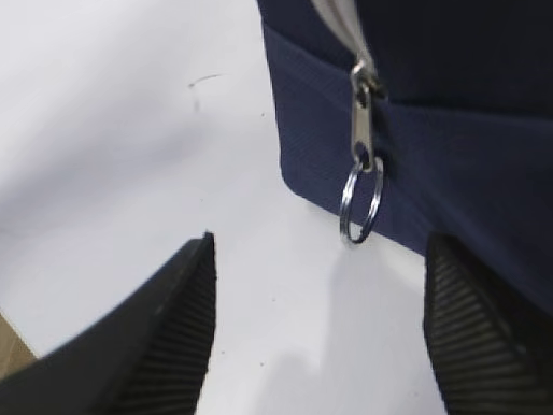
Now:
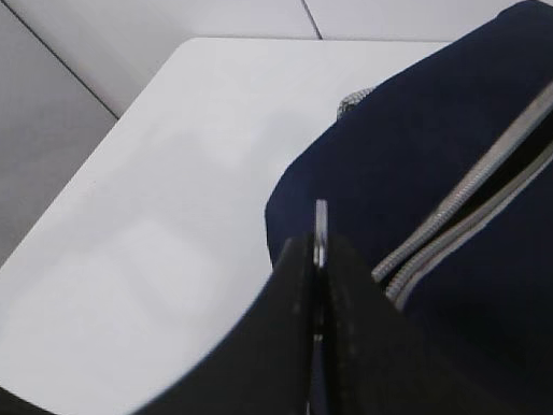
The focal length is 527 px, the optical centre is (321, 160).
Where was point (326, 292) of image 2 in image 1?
on the gripper
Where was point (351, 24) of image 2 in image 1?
out of view
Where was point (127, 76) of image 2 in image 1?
out of view
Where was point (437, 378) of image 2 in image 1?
on the gripper
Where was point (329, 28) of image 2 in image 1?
out of view
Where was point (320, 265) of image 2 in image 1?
on the gripper
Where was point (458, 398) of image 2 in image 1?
on the gripper
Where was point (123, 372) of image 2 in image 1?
[27, 30]
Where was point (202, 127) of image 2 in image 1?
out of view
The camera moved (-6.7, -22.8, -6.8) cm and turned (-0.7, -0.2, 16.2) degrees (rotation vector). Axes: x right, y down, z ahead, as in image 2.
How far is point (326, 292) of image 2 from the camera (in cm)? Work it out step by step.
Same point in image 1: it moves with the camera, so can't triangulate
Depth ~ 9.9 cm
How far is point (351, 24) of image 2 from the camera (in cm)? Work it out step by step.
Same point in image 1: out of view, so can't triangulate
Depth ~ 62.6 cm
